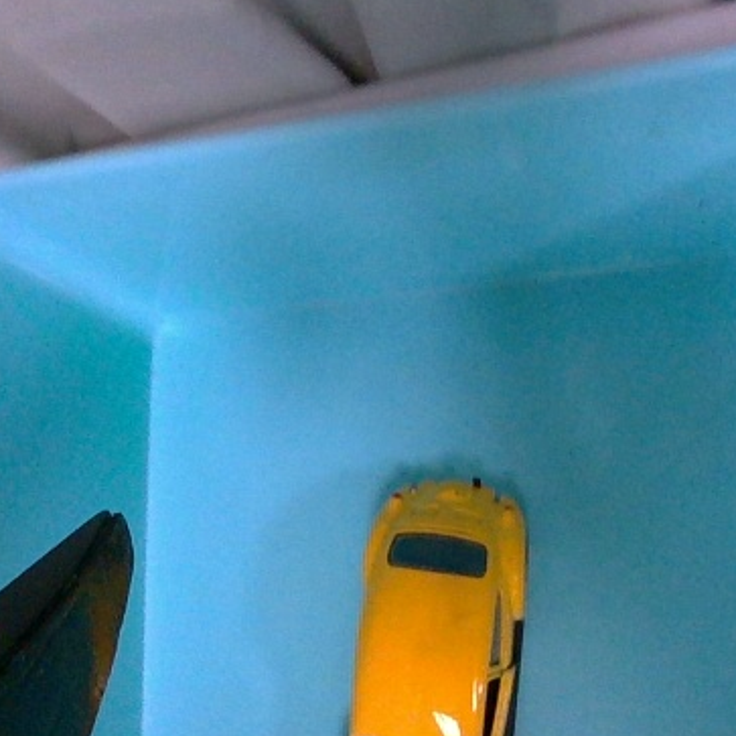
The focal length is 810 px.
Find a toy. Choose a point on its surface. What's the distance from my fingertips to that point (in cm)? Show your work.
Where the fingertips would meet: at (441, 518), depth ≈ 10.2 cm
Toy: at (434, 682), depth ≈ 20.1 cm
Forward = object depth - fingertip depth = 20.1 - 10.2 = 9.9 cm
Right of the fingertips ≈ 0.7 cm
Down from the fingertips ≈ 6.2 cm
Straight-line distance = √(forward² + right² + down²) = √(9.9² + 0.7² + 6.2²) = 11.7 cm
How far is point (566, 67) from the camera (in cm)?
27.3
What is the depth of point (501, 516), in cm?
23.3
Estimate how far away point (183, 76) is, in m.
0.25
